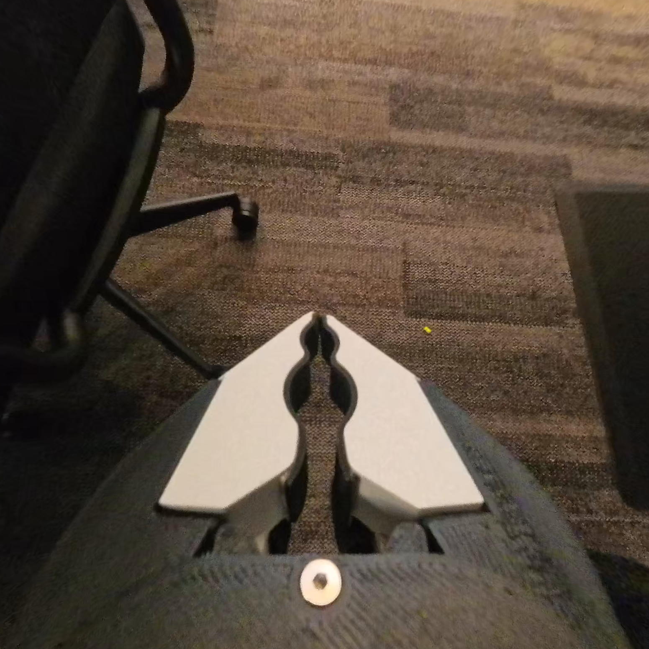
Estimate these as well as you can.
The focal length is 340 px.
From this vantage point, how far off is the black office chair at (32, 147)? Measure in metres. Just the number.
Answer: 0.322
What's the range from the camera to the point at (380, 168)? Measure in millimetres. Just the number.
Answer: 923
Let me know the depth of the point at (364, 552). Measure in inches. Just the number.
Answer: 20.5
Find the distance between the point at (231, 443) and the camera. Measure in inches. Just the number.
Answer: 2.9
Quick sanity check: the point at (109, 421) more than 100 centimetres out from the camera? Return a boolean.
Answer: False
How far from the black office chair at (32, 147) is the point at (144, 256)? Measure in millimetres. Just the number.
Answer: 503
